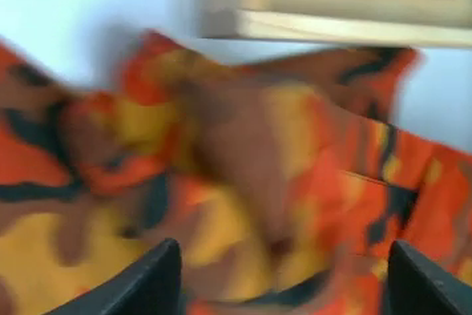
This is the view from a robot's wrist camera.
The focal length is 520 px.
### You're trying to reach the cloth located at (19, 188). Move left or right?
Left, no doubt.

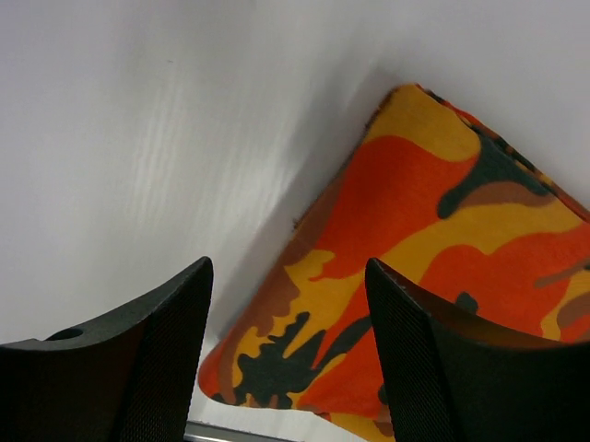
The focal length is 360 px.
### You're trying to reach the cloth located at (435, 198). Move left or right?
Right, no doubt.

